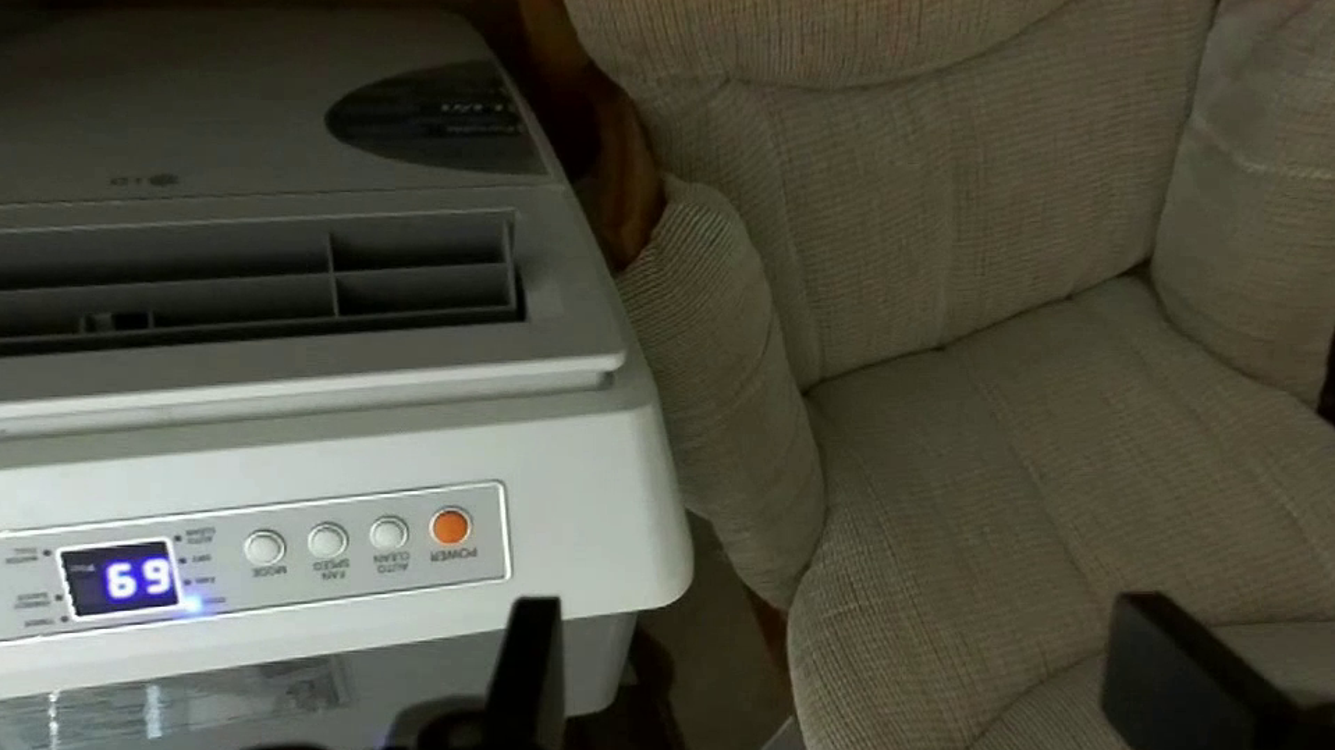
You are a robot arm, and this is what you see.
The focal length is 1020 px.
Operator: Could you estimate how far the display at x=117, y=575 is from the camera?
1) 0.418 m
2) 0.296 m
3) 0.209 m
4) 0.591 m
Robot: 1
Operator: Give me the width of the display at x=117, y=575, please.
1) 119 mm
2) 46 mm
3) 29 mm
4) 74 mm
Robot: 3
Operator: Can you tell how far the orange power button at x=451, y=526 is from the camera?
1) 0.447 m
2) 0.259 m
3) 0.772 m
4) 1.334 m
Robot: 1
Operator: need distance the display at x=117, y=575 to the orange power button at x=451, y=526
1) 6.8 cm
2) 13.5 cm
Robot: 2
